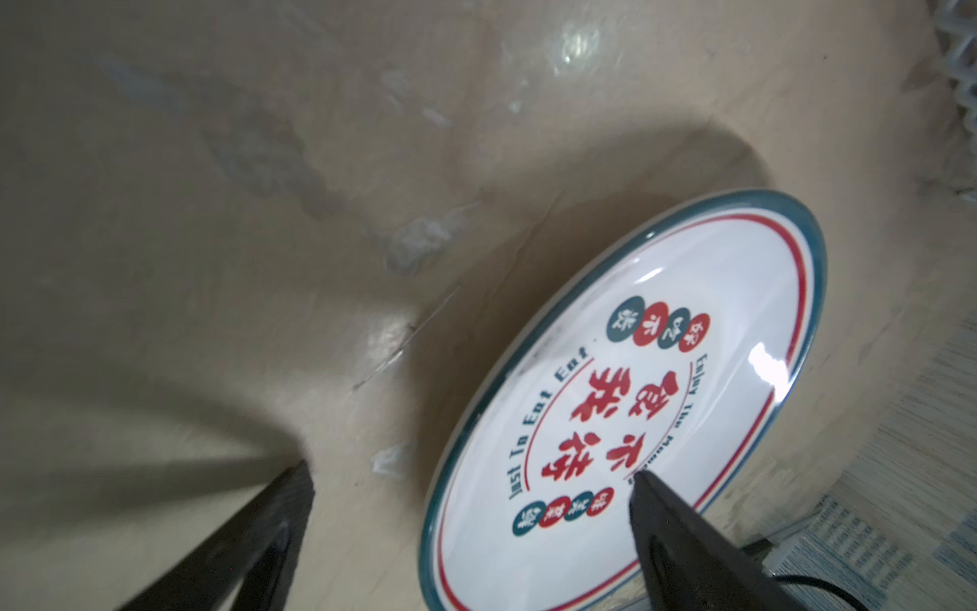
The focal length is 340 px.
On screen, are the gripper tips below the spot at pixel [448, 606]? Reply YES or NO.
NO

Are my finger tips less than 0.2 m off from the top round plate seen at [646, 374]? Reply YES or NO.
YES

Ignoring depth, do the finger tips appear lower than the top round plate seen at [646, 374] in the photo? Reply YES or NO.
YES

